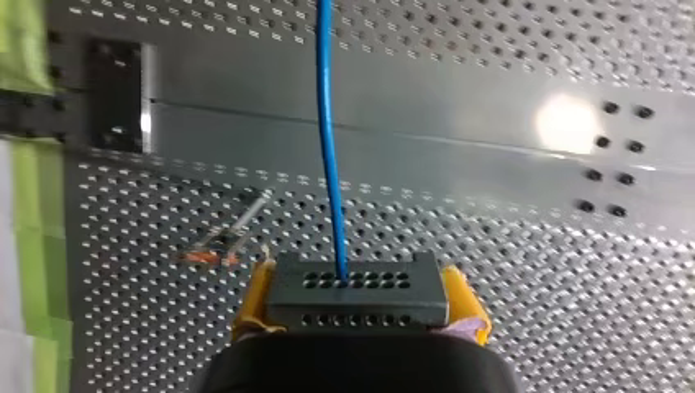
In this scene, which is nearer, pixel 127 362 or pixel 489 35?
pixel 489 35

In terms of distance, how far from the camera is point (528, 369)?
20.17 inches

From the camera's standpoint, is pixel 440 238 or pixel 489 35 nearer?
pixel 489 35

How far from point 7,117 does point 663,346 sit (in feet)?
2.233

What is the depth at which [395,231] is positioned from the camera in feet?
1.576

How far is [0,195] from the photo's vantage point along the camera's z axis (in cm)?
49.1

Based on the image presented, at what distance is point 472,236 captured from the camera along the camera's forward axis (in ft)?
1.576

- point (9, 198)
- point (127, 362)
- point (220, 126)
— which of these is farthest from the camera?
point (127, 362)

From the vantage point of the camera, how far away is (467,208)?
47.0cm

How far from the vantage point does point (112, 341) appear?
1.738ft

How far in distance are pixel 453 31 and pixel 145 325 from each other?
423 millimetres

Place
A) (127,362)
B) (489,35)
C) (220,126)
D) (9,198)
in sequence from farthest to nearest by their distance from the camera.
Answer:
1. (127,362)
2. (9,198)
3. (220,126)
4. (489,35)

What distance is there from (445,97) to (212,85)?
0.212 m

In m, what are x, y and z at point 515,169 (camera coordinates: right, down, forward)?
(0.154, -0.038, 0.458)

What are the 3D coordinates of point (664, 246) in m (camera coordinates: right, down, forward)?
(0.299, 0.034, 0.470)

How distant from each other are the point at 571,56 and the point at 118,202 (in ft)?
1.449

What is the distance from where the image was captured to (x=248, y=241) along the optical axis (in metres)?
0.492

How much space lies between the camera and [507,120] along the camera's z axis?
44.6 cm

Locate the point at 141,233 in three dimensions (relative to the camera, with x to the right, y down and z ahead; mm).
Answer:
(-207, 23, 494)

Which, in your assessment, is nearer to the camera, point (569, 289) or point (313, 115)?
point (313, 115)

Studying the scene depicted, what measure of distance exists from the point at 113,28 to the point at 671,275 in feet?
1.864

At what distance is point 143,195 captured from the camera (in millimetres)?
484
